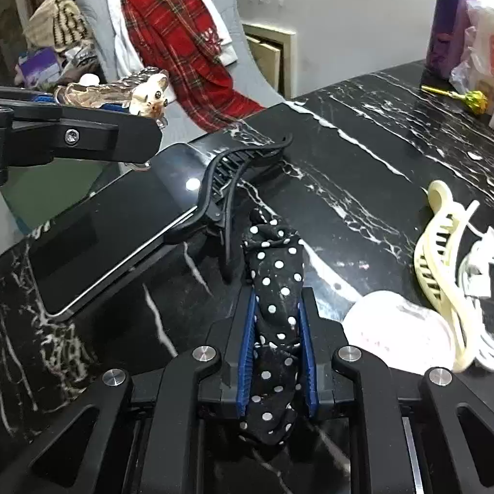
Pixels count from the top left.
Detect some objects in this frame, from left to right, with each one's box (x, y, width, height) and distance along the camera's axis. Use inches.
1. black smartphone: [30, 143, 177, 177]; 6.1 in
2. yellow lollipop: [421, 85, 67, 30]; 9.8 in

